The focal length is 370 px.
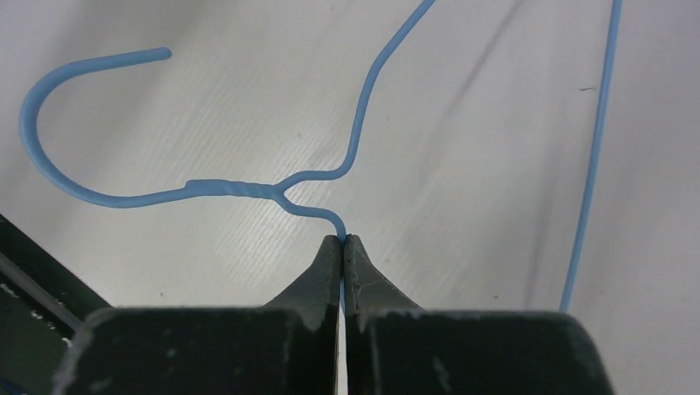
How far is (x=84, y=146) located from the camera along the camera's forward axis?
0.880 ft

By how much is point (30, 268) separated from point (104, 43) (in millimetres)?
185

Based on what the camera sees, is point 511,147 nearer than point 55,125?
Yes

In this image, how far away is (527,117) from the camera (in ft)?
0.72

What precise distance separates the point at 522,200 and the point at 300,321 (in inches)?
8.36

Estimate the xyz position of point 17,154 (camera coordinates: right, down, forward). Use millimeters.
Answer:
(-258, -33, 278)

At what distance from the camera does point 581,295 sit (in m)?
0.22

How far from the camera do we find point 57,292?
0.910 ft

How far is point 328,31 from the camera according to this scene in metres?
0.24

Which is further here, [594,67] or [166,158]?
[166,158]

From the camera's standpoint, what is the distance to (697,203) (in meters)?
0.21

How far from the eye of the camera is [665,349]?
21.0cm

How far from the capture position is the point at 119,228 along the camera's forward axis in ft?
0.87

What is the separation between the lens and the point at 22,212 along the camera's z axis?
278 millimetres

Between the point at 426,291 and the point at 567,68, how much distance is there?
15.9 cm

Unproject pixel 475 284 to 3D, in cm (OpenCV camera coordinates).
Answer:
(7.8, 5.4, 22.6)

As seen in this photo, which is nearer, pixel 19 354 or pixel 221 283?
pixel 221 283

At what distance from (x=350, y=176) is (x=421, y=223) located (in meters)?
0.05

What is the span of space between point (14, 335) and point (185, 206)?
17.7 cm

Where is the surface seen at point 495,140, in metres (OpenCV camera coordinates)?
(0.089, -0.035, 0.224)

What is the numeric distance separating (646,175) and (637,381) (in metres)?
0.12
